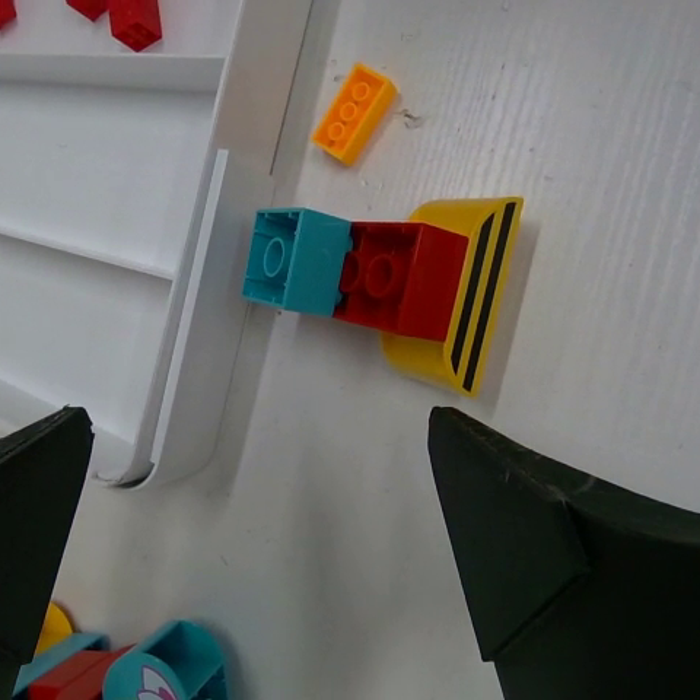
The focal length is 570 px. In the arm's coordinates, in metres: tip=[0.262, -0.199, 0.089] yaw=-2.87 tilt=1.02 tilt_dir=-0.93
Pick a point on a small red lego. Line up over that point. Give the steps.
Small red lego: at (134, 21)
Spot straight below the gripper: (364, 406)
Error right in the picture: about -0.090 m
Error up in the picture: about 0.163 m
Picture right, in the arm's axes = (cos(yaw), sin(yaw)) = (cos(-2.87), sin(-2.87)) = (-0.963, -0.268)
Picture up, in the arm's axes = (-sin(yaw), cos(yaw)) = (0.268, -0.963)
Move = error right * picture right + error up * picture up = -0.090 * (-0.963, -0.268) + 0.163 * (0.268, -0.963) = (0.130, -0.133) m
New position = tip + move = (0.262, -0.199) + (0.130, -0.133) = (0.392, -0.332) m
Length of the move = sqrt(0.130^2 + (-0.133)^2) = 0.186 m
Lined up to begin with (within 0.02 m)? 0.186 >= 0.02, so no
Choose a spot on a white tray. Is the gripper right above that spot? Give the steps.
White tray: at (44, 215)
Spot straight below the gripper: (364, 406)
Error right in the picture: about -0.166 m
Error up in the picture: about 0.094 m
Picture right, in the arm's axes = (cos(yaw), sin(yaw)) = (cos(-2.87), sin(-2.87)) = (-0.963, -0.268)
Picture up, in the arm's axes = (-sin(yaw), cos(yaw)) = (0.268, -0.963)
Move = error right * picture right + error up * picture up = -0.166 * (-0.963, -0.268) + 0.094 * (0.268, -0.963) = (0.185, -0.046) m
New position = tip + move = (0.262, -0.199) + (0.185, -0.046) = (0.447, -0.245) m
Length of the move = sqrt(0.185^2 + (-0.046)^2) = 0.191 m
Lined up (within 0.02 m)? 0.191 >= 0.02, so no
